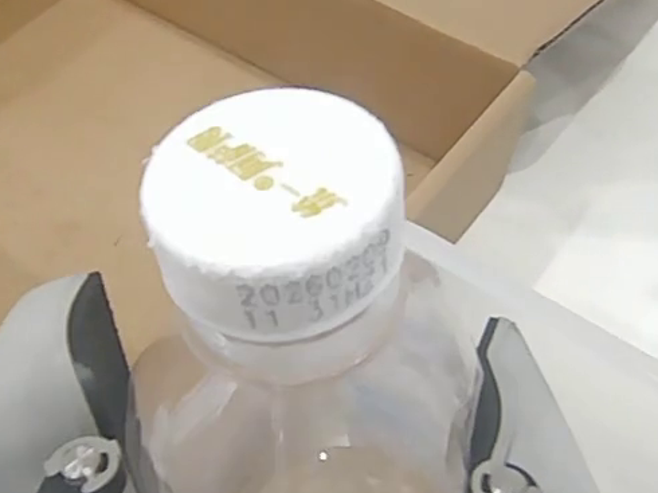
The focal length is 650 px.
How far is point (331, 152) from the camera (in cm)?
8.8
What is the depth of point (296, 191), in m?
0.084
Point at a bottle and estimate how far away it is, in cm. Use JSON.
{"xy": [301, 423], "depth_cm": 10.4}
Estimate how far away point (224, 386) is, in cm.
10.5
